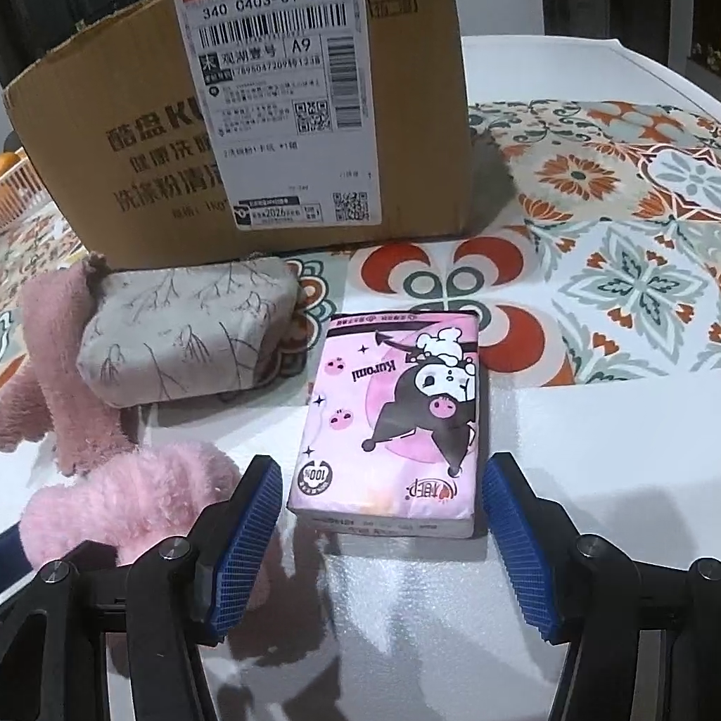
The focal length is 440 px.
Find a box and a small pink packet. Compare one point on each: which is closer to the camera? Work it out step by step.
Box: pixel (106, 115), depth: about 15.1 cm
Small pink packet: pixel (392, 430), depth: about 11.9 cm
Depths: 11.9 < 15.1
Closer to the camera: small pink packet
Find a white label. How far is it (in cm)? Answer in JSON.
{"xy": [274, 36], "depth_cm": 13.0}
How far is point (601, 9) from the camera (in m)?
2.161
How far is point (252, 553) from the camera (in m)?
0.090
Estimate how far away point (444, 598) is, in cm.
11.2
